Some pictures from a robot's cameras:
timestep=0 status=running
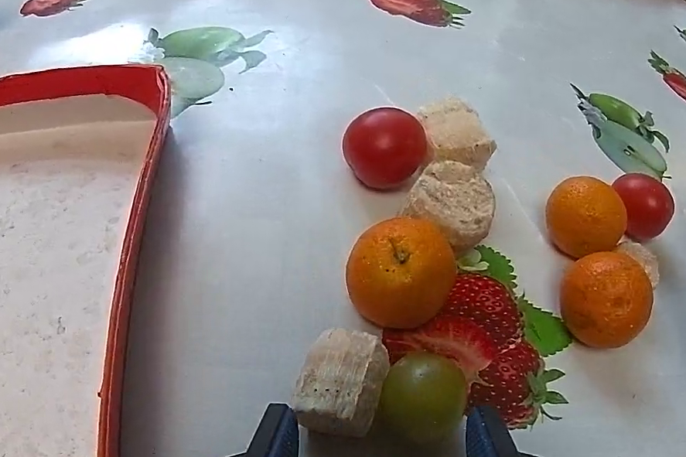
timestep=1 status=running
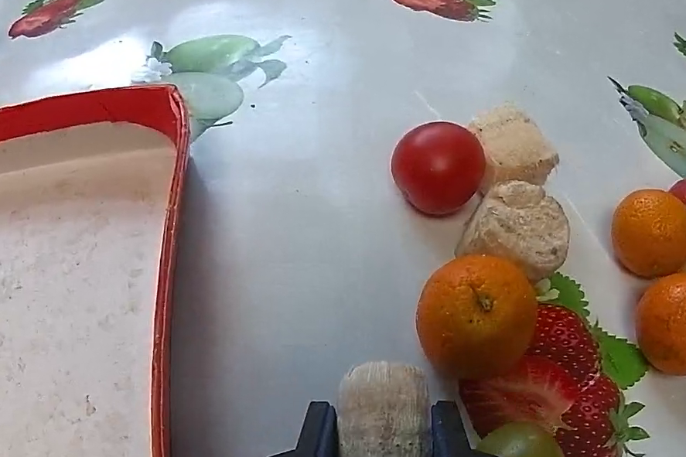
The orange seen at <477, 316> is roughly 1.3in across.
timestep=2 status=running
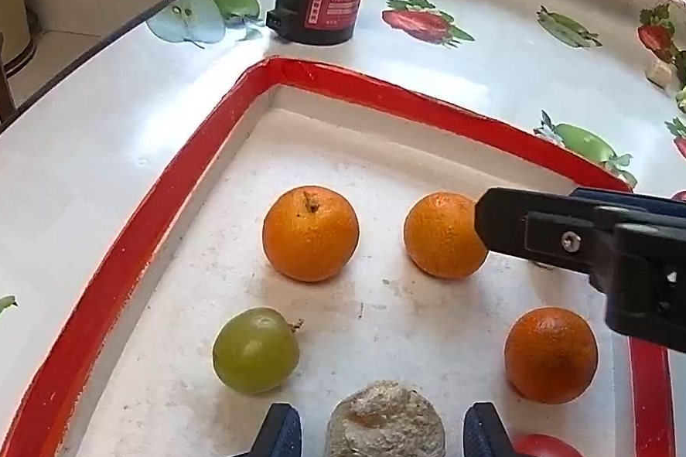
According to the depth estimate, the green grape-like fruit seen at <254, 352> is 5.5in from the camera.
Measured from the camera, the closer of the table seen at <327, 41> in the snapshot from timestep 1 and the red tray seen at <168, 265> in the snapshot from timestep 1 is the red tray.
